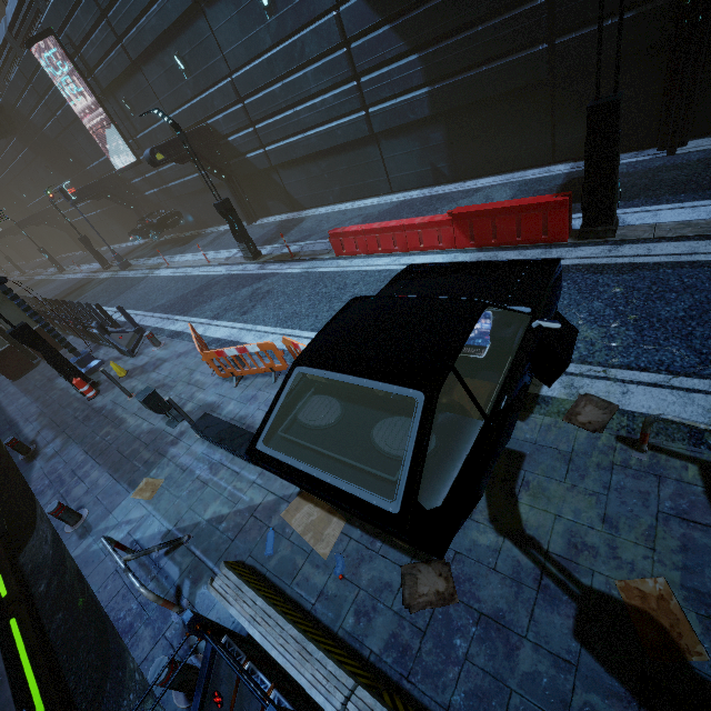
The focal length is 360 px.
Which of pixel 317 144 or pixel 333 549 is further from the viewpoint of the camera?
pixel 317 144

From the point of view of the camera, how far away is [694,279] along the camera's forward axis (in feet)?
18.7

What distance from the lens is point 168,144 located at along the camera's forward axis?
16031mm

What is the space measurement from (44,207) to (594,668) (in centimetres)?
5268

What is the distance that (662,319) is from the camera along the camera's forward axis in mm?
5363

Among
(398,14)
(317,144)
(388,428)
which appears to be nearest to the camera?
(388,428)

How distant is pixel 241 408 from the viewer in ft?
24.5

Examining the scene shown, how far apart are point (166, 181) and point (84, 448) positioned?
2003 centimetres

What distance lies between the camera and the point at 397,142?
13312 mm

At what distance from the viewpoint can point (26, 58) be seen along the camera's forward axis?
70.4ft

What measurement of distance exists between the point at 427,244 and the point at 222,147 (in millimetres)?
14083

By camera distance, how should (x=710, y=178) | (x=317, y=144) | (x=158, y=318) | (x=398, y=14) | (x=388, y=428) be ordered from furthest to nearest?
(x=317, y=144) > (x=158, y=318) > (x=398, y=14) > (x=710, y=178) > (x=388, y=428)

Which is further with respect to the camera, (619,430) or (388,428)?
(619,430)

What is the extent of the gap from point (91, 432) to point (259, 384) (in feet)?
15.8

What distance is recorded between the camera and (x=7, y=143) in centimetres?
3142

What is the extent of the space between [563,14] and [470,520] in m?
11.9

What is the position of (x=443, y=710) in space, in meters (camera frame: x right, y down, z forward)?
(0.78, 3.12, 3.12)

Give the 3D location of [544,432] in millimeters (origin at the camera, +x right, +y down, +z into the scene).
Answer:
(2502, 1020, 4695)

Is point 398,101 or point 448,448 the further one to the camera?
point 398,101

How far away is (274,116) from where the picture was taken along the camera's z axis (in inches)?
603

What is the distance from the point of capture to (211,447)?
6.89 metres

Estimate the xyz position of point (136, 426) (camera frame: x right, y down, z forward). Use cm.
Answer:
(-521, 168, 845)

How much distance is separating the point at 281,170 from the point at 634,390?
17228mm
